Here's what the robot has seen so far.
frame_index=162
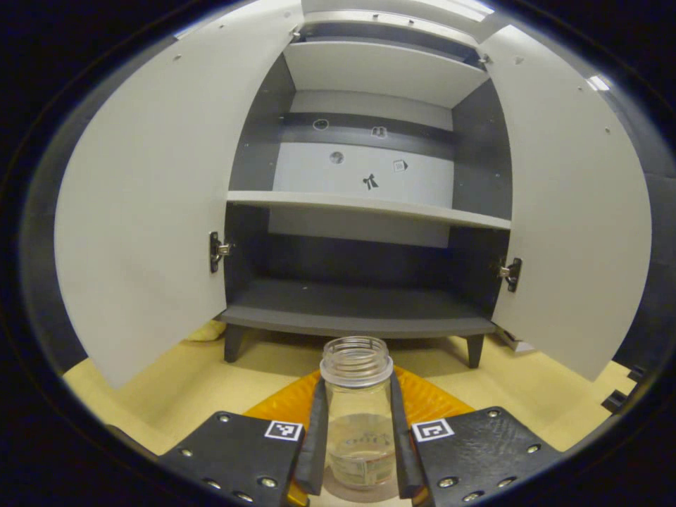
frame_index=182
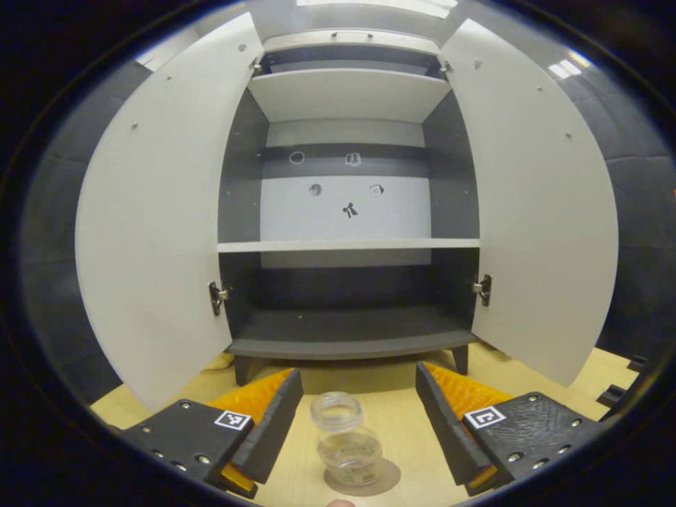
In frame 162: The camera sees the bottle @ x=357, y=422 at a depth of 80 millimetres.
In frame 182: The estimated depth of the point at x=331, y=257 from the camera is 615 millimetres.
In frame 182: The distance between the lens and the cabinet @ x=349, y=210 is 635 millimetres.
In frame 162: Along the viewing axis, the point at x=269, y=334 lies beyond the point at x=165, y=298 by 288 millimetres.
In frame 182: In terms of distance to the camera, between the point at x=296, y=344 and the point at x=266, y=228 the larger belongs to the point at x=266, y=228.
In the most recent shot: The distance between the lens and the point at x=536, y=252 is 218 millimetres.
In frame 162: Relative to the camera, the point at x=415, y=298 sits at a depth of 472 millimetres.
